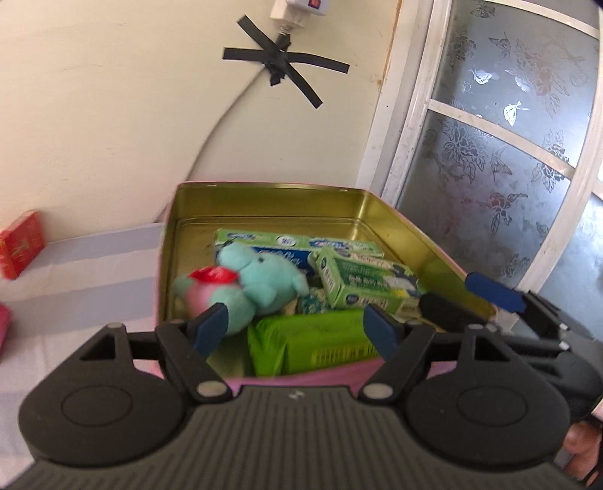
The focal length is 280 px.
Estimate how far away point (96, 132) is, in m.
0.267
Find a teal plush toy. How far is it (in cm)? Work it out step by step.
Position in the image: (271, 281)
Endpoints: (241, 243), (287, 303)
Apparent span = √((287 − 241)² + (303 − 243)²) = 76 px
Physical span ≈ 6.3 cm
Depth = focal length × physical span / apparent span = 280 × 6.3 / 76 = 23.2 cm
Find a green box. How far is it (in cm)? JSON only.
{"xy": [354, 279], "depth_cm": 25.9}
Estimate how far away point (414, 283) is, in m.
0.283
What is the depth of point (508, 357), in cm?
6.0
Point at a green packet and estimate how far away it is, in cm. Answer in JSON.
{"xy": [294, 344], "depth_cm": 15.6}
